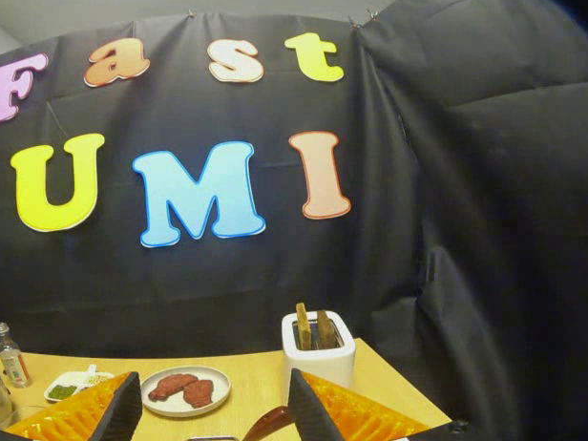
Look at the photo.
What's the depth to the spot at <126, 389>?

9.7 centimetres

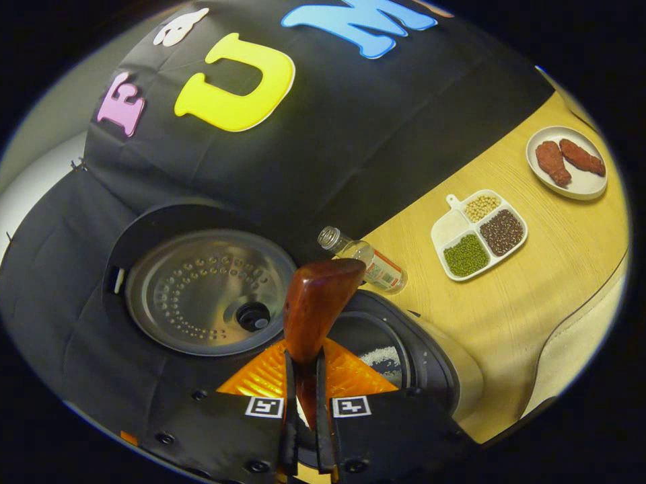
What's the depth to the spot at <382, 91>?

39.6 centimetres

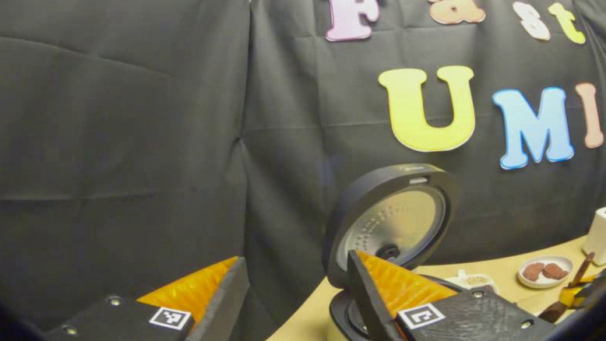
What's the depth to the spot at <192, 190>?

75.2 centimetres

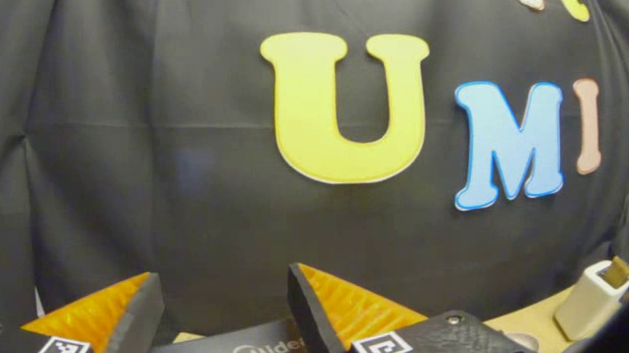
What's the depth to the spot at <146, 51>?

54.2 centimetres

